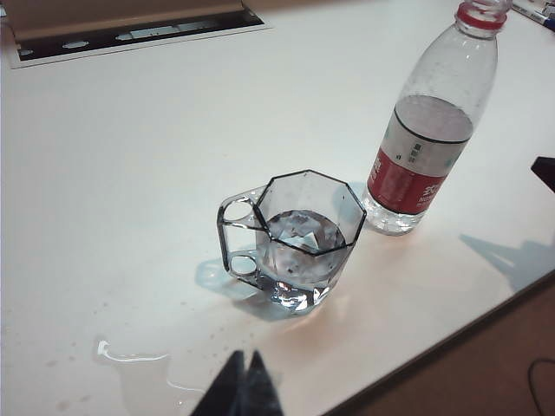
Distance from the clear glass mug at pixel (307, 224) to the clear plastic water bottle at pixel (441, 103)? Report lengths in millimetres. Around 144 millimeters.
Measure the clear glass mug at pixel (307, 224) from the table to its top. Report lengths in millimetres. Its top is 100 millimeters up.
